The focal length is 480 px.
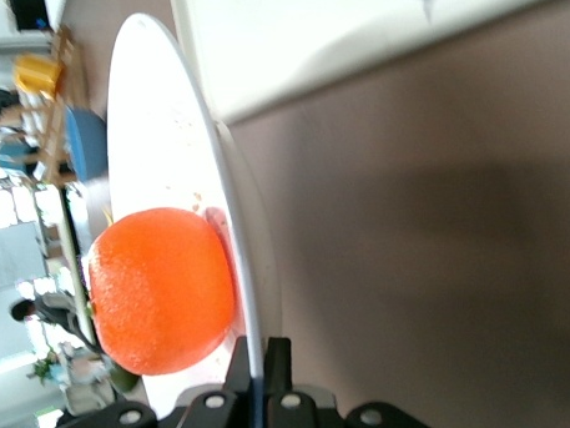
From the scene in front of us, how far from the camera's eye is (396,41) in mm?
215

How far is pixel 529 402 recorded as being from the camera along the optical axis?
200mm

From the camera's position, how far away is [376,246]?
265 mm

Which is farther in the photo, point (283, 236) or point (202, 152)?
point (283, 236)

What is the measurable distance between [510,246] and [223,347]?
0.130 meters

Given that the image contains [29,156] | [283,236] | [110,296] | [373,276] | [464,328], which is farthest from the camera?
[29,156]

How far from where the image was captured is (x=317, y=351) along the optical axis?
13.78 inches

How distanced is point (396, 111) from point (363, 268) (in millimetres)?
96

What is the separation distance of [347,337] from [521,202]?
0.161 meters

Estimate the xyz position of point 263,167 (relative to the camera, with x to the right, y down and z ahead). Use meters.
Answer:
(-0.016, -0.035, 0.361)

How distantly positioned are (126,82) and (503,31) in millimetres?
170

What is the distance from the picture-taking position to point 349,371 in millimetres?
317

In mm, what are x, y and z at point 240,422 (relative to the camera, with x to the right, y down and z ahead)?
(-11, 53, 126)

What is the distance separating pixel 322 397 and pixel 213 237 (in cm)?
9.5

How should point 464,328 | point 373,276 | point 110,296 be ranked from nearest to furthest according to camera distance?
point 110,296 < point 464,328 < point 373,276

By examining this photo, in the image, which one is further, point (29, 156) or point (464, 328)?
point (29, 156)

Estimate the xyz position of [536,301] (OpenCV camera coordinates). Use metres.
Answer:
(0.098, 0.034, 0.186)

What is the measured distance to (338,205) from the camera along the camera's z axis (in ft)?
0.944

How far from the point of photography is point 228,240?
209 mm

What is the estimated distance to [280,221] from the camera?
1.169 ft

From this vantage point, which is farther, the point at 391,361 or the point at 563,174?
the point at 391,361

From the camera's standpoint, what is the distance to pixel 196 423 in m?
0.112
